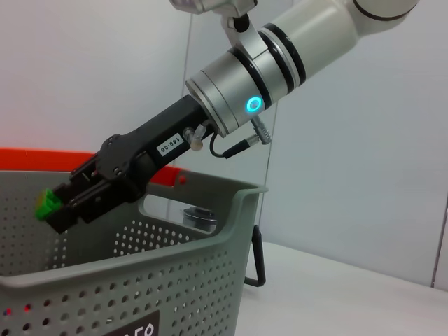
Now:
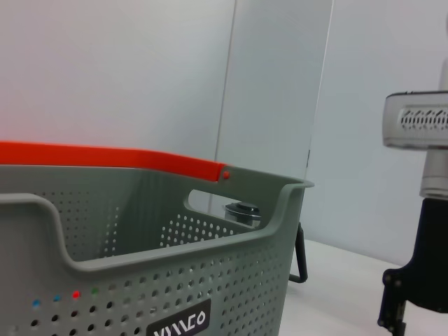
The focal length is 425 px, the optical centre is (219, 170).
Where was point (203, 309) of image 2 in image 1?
[151, 321]
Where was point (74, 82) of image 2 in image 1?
[20, 82]
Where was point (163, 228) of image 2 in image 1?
[117, 234]
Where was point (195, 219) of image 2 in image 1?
[150, 225]
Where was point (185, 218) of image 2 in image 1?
[140, 223]
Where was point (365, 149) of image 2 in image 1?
[323, 153]
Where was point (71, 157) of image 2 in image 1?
[16, 161]
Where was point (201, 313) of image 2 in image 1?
[149, 325]
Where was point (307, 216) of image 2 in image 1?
[267, 219]
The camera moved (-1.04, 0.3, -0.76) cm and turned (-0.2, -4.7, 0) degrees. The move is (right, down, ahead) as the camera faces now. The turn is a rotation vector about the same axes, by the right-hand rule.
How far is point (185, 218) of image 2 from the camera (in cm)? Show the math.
Match in image 1: (140, 223)
Lens distortion: small
Corrected for the turn = (140, 223) rotated by (0.2, 4.7, 0) degrees = (176, 221)
Shift in x = 176 - 185 = -9 px, too small to triangulate
Estimated depth: about 52.0 cm
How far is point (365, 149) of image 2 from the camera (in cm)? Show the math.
Match in image 1: (323, 153)
Lens distortion: small
Corrected for the turn = (323, 153) rotated by (0.2, 4.7, 0) degrees = (361, 151)
Shift in x = 361 - 365 = -4 px, too small to triangulate
Estimated depth: about 91.7 cm
